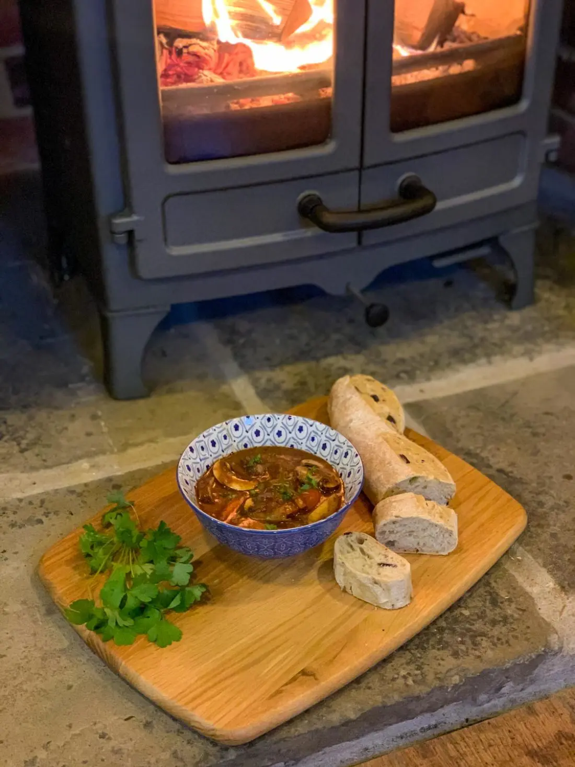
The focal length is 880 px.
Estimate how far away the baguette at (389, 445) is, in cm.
103.7
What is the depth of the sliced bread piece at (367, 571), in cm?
91.8
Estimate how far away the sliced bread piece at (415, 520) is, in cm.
97.2
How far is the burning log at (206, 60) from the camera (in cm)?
116.0
